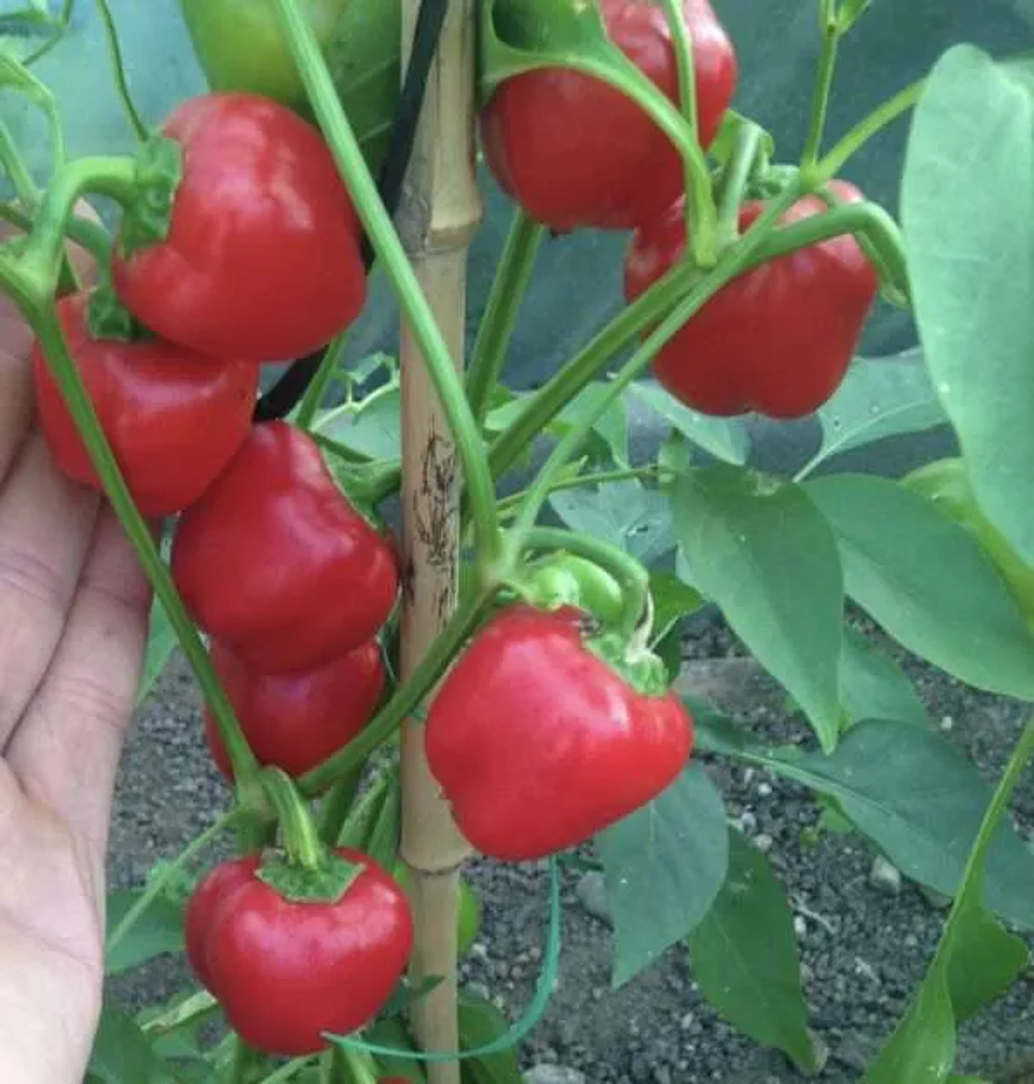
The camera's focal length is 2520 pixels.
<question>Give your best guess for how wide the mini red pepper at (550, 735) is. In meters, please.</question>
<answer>About 0.050m</answer>
